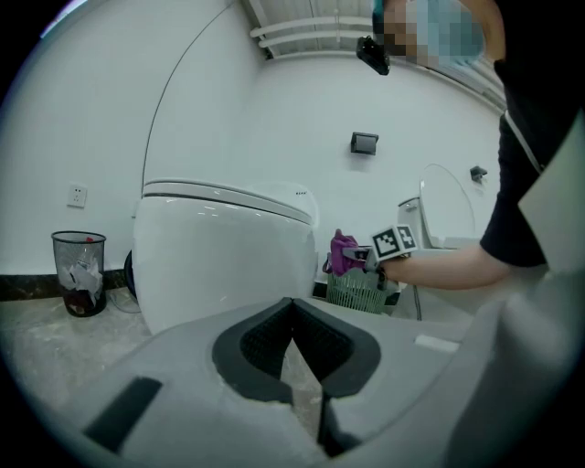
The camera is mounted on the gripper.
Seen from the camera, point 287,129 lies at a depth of 95.6 cm.
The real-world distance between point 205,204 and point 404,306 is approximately 79.5 cm.
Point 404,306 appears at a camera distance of 48.6 cm.
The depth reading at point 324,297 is 82.0 cm.
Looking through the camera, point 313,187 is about 90.5 cm away.
